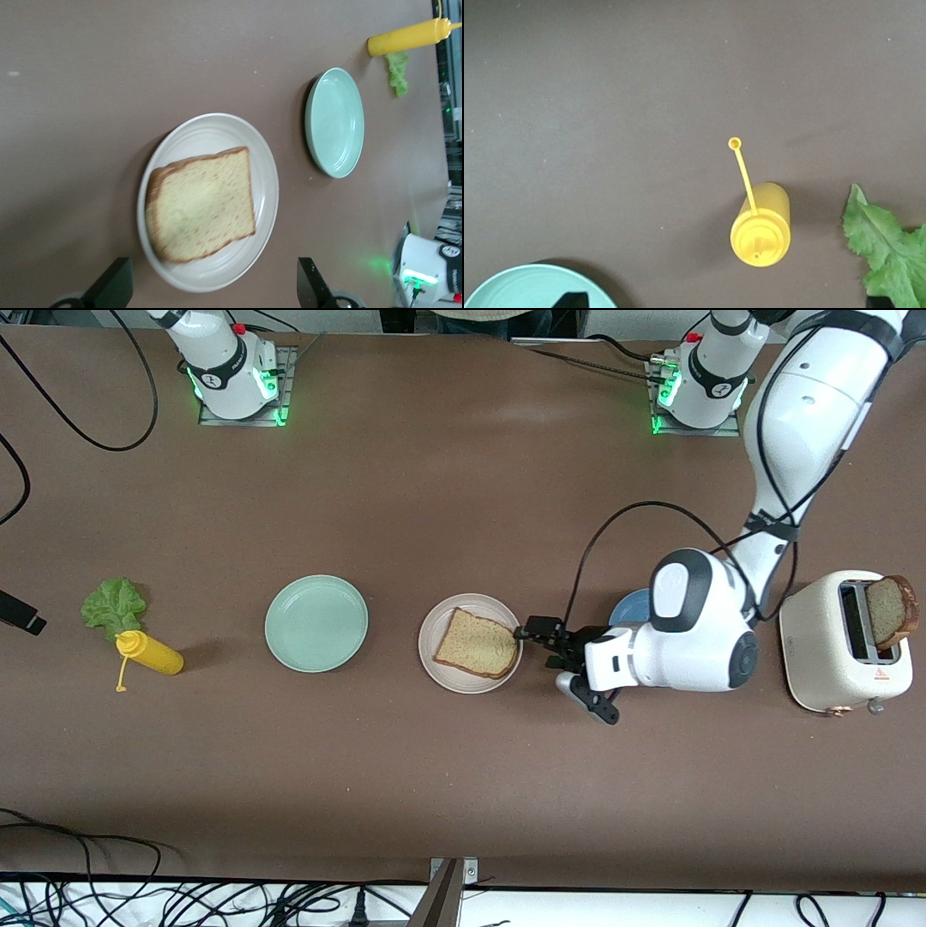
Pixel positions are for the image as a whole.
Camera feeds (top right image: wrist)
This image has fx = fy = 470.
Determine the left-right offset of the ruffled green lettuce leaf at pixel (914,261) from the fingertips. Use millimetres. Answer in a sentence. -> The horizontal offset in the image from the tool tip to the ruffled green lettuce leaf at pixel (914,261) is 172 mm right.
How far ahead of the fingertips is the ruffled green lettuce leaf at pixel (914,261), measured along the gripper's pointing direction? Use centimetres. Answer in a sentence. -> The axial distance from the jaws to the ruffled green lettuce leaf at pixel (914,261) is 31.5 cm.
